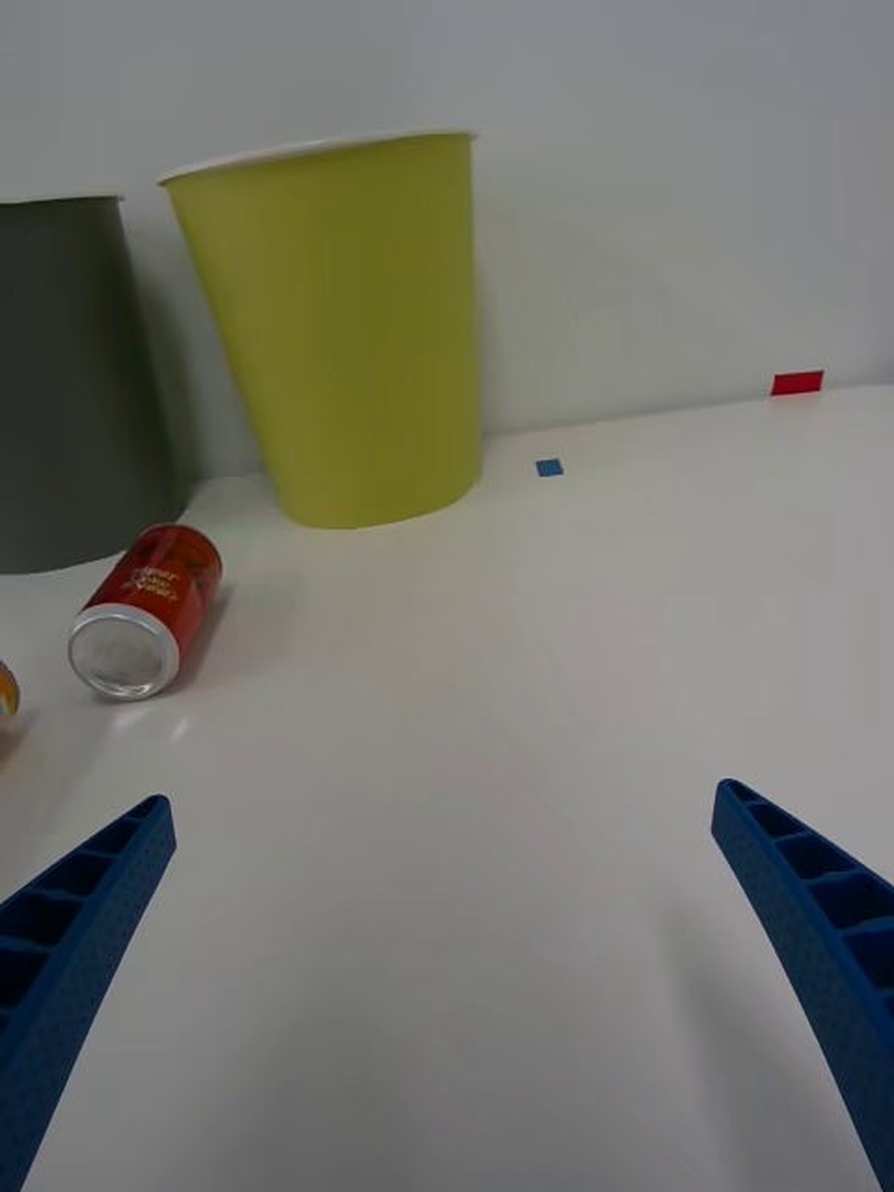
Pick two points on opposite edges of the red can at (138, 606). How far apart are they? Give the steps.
Actual size ≈ 5.3 cm
Opposite edges: (103, 581), (192, 645)
Size in pixels = √((192 - 103)² + (645 - 581)²) = 110 px
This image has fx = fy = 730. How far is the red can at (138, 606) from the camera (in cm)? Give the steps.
Depth = focal length × actual size / size in pixels = 730 × 5.3 / 110 = 35.2 cm
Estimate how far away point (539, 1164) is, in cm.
16.4
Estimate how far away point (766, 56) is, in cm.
52.7
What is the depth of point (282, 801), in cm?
28.1
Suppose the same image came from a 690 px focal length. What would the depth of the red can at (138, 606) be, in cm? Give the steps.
Depth = focal length × actual size / size in pixels = 690 × 5.3 / 110 = 33.2 cm
